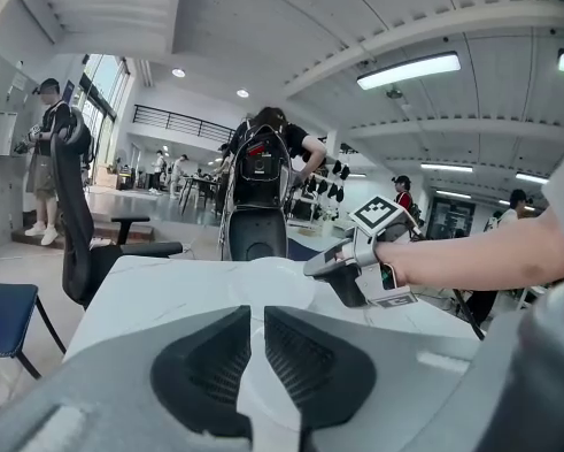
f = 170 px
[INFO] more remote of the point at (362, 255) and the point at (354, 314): The point at (354, 314).
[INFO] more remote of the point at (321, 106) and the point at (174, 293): The point at (321, 106).
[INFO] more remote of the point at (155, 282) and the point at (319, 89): The point at (319, 89).
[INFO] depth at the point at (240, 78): 233.0 cm.
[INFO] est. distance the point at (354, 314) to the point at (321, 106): 371.9 cm.
